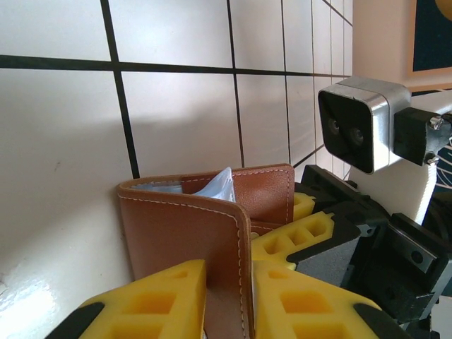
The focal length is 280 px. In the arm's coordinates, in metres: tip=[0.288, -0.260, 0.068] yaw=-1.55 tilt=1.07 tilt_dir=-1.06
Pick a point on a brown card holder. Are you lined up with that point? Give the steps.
Brown card holder: at (171, 229)
Where the gripper would land if lowered straight down: (151, 253)
Error right in the image ≈ -0.008 m (measured parallel to the ground, though from here the point appears right of the landing spot)
Error up in the image ≈ 0.013 m
Image right, in the arm's axes = (cos(yaw), sin(yaw)) = (cos(-1.55), sin(-1.55)) = (0.021, -1.000)
Image up, in the arm's axes = (-sin(yaw), cos(yaw)) = (1.000, 0.021)
Move = error right × image right + error up × image up = -0.008 × (0.021, -1.000) + 0.013 × (1.000, 0.021) = (0.013, 0.008) m
Target = tip + move = (0.288, -0.260) + (0.013, 0.008) = (0.301, -0.252) m
Length of the move = √(0.013² + 0.008²) = 0.015 m
Lined up (within 0.02 m)? 0.015 < 0.02, so yes
